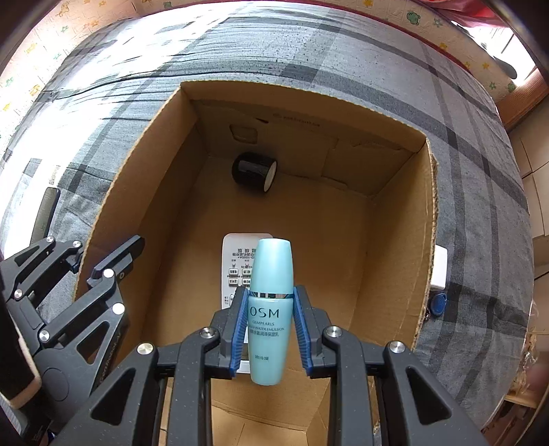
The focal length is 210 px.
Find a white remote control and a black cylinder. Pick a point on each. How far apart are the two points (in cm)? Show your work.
White remote control: pixel (237, 260), depth ≈ 18.6 cm
Black cylinder: pixel (252, 171), depth ≈ 20.0 cm
Difference in the image plane ≈ 8.6 cm
Depth difference = 20.0 - 18.6 = 1.4 cm
Total distance = √(difference in the image plane² + depth difference²) = √(8.6² + 1.4²) = 8.7 cm
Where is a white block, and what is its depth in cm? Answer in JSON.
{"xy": [439, 268], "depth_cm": 18.4}
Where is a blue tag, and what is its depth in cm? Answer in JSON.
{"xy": [437, 303], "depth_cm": 19.2}
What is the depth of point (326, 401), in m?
0.159
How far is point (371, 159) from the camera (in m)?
0.167
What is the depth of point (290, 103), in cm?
13.9
